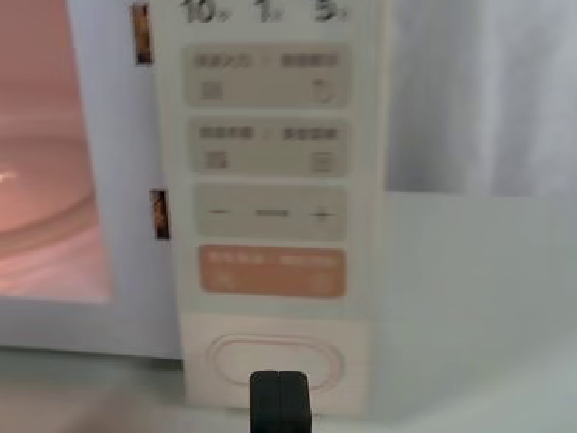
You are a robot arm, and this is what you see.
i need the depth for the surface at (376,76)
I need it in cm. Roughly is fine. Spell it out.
twenty-one centimetres

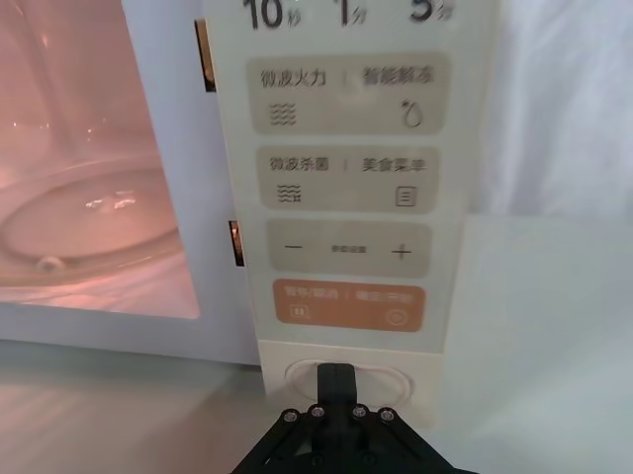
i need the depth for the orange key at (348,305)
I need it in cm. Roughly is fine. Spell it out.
fifteen centimetres

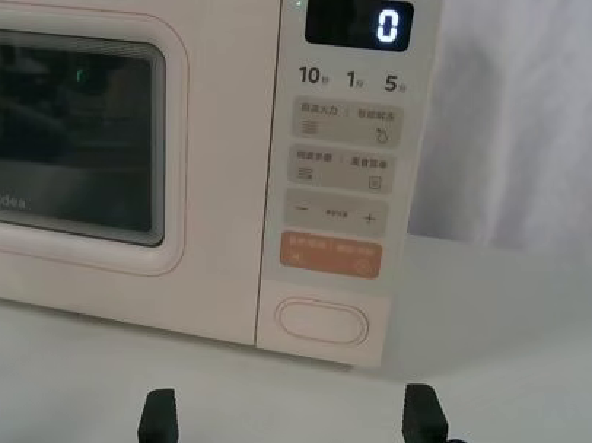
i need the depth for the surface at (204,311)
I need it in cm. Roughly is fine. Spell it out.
thirty-seven centimetres

